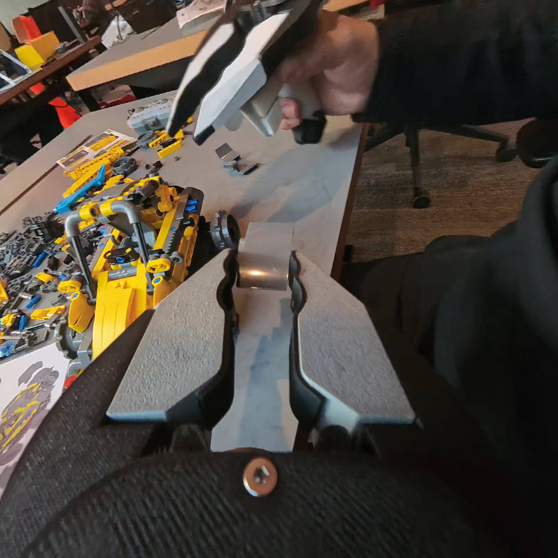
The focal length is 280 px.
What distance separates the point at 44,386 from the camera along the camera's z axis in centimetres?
21.2

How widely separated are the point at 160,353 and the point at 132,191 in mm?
148

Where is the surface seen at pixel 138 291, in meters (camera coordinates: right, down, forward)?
(-0.094, 0.008, 0.181)

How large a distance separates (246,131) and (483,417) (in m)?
0.41

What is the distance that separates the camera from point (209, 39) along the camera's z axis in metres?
0.23

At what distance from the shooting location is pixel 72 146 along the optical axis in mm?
591

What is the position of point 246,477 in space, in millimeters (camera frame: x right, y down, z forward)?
(-6, 35, 50)

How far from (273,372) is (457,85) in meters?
0.28

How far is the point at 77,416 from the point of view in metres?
0.06

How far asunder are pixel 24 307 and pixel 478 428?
1.257ft

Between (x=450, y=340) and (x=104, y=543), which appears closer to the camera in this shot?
(x=104, y=543)

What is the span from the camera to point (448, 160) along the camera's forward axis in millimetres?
1266

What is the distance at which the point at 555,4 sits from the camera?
0.21m

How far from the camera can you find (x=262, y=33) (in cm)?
19.1

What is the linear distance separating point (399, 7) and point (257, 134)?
67.5 cm

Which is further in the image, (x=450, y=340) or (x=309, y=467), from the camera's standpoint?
(x=450, y=340)

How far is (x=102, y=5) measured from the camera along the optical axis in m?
2.91

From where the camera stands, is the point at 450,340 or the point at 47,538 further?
the point at 450,340

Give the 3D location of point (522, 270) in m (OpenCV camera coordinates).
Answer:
(0.134, -0.005, 0.165)

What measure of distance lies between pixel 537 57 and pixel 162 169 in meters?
0.40

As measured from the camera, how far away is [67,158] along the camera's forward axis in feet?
1.83
